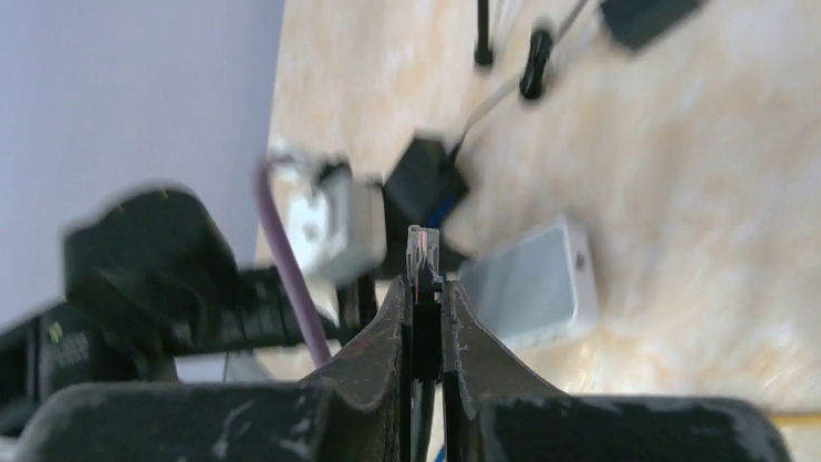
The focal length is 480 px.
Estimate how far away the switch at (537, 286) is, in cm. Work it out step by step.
True size ≈ 6.3 cm
Edge pixels: (516, 244), (559, 329)
Size in the image = √((559 − 516)² + (329 − 244)²) = 95 px
Depth = focal length × true size ÷ size in the image = 480 × 6.3 ÷ 95 = 31.8 cm
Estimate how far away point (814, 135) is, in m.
0.23
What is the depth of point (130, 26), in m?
0.64
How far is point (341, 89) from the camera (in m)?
0.56
